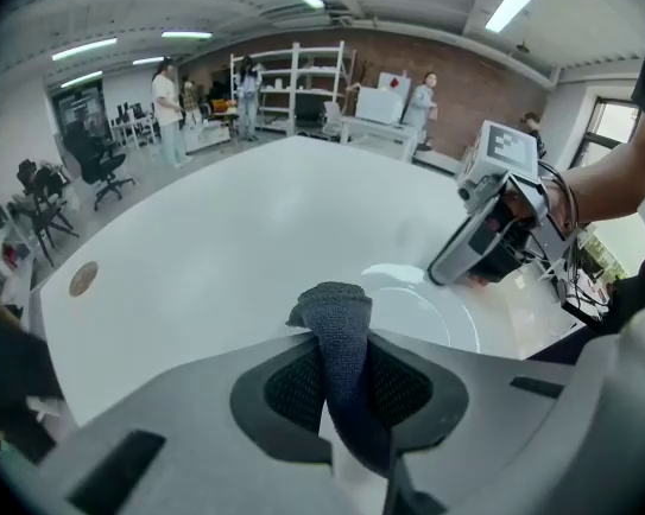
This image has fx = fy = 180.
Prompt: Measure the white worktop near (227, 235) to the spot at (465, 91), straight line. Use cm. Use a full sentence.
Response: distance from the white worktop near (227, 235) to the spot at (465, 91) is roughly 476.3cm

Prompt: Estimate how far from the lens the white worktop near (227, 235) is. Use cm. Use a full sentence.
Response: The estimated depth of the white worktop near (227, 235) from the camera is 23.2cm.

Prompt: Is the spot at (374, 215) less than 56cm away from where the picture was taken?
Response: yep

